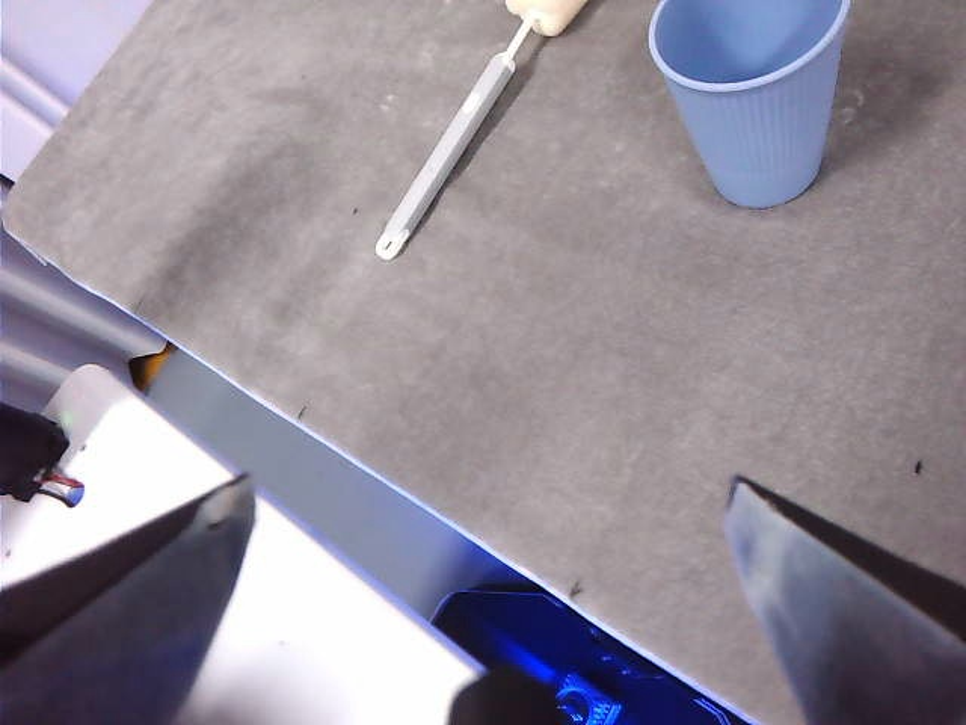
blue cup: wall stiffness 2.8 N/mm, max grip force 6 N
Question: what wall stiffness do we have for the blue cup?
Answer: The blue cup's wall stiffness is 2.8 N/mm.

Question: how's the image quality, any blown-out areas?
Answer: Mostly clear, white surface lower left overexposed

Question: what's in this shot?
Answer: A grey-topped table with a ribbed blue cup and a long grey-handled tool on it, seen between two gripper fingers, with a white surface and some blue-lit equipment below the table edge.

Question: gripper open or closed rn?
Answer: Open

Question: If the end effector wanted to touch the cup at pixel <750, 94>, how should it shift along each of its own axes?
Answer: Right 0.107 meters, up 0.073 meters and forward 0.190 meters

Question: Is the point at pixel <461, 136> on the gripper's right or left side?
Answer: Left

